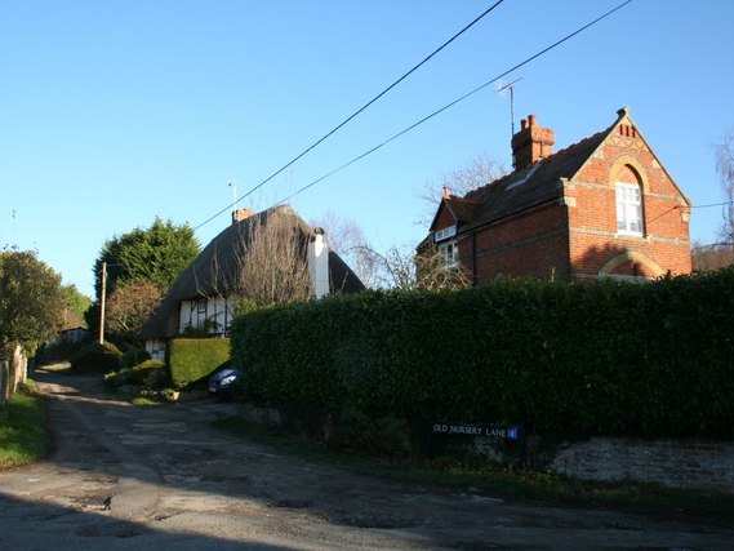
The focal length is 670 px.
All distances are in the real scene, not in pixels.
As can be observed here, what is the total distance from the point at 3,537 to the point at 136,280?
46606mm

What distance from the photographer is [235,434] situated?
17.2m

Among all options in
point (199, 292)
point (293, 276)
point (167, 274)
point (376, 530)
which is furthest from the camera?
point (167, 274)

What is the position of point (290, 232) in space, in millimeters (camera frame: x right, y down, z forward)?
(-3006, -1679, 26525)

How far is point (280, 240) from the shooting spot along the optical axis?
25.6 metres

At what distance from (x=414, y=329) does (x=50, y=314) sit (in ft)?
44.4

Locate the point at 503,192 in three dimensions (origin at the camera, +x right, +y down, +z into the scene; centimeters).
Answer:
(526, -318, 2610)

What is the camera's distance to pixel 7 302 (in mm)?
19282

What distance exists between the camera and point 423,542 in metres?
6.93

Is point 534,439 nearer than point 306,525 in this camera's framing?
No

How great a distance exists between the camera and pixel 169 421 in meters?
20.3

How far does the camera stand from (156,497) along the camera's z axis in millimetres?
9085

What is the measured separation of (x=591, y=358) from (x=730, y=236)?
2487 centimetres

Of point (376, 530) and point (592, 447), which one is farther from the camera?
point (592, 447)

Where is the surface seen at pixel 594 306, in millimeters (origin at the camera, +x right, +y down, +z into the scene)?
(3494, 477, 10477)

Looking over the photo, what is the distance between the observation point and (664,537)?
739cm

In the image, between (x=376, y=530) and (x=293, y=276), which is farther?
(x=293, y=276)

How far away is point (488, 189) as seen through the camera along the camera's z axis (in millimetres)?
28878

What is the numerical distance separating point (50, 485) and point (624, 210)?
1931 centimetres

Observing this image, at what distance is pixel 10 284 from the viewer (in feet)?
63.4

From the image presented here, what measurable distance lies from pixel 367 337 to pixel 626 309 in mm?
4975

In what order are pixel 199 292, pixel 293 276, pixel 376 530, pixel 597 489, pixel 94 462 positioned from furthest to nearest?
pixel 199 292, pixel 293 276, pixel 94 462, pixel 597 489, pixel 376 530

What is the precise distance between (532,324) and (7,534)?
7.75 metres
